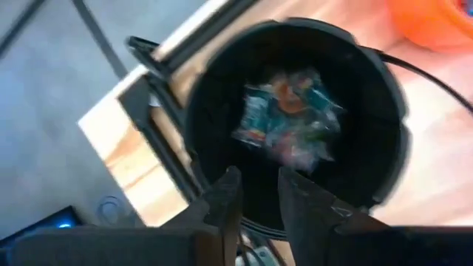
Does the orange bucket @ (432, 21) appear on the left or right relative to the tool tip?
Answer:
right
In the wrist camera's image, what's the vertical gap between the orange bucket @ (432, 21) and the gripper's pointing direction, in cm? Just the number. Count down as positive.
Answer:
-7.5
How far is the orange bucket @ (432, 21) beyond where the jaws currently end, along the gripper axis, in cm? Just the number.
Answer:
10.1
